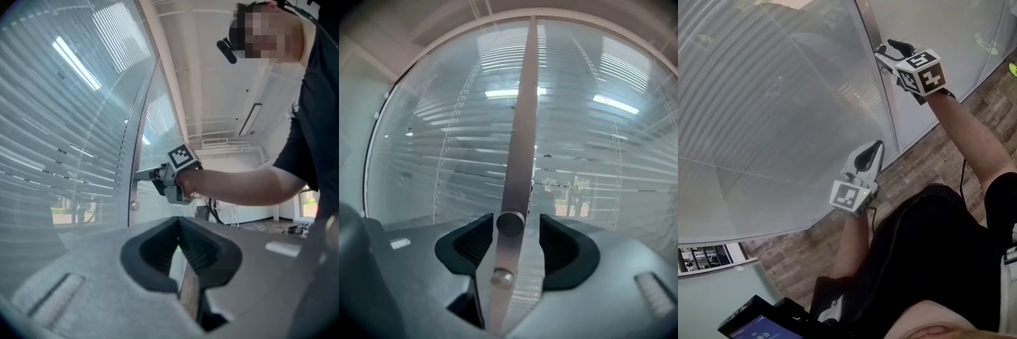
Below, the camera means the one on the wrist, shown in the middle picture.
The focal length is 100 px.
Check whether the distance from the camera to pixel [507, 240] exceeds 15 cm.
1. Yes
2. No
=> 2.
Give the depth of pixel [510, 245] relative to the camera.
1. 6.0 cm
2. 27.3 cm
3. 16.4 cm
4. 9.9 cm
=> 4.
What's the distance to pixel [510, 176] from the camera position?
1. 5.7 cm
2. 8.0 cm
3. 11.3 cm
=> 3.
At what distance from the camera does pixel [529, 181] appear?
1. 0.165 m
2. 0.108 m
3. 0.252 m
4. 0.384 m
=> 2.
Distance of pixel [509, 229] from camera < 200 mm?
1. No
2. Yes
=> 2.
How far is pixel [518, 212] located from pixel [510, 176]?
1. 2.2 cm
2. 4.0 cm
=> 2.
